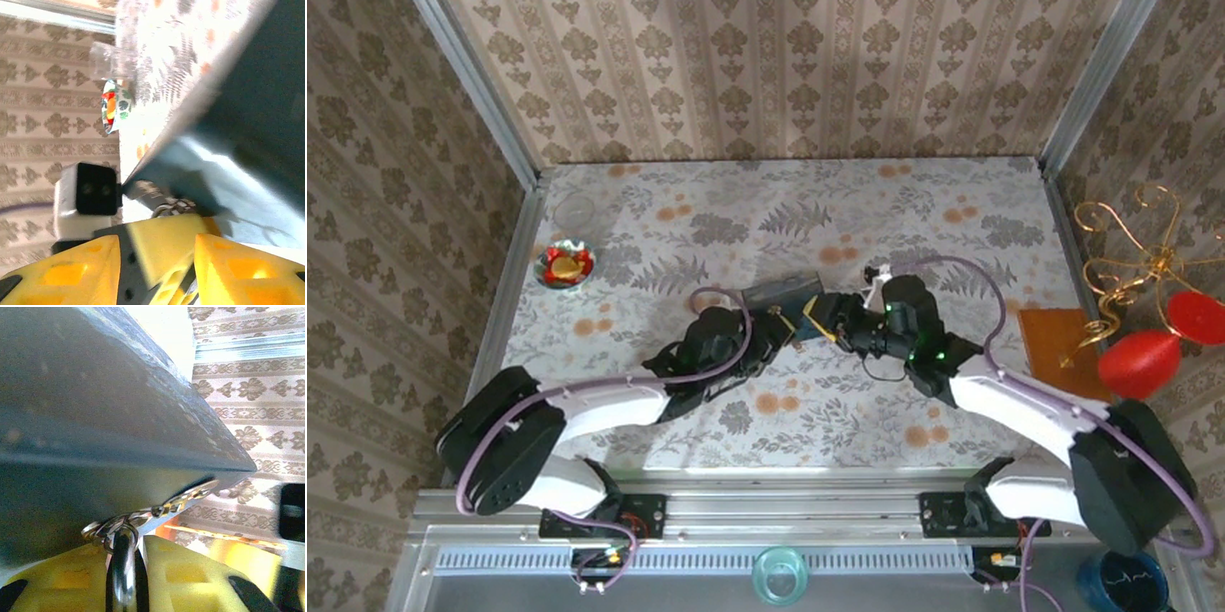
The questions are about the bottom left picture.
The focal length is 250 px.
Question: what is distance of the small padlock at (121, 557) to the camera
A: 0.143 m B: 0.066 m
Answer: B

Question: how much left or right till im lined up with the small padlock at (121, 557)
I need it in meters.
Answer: left by 0.002 m

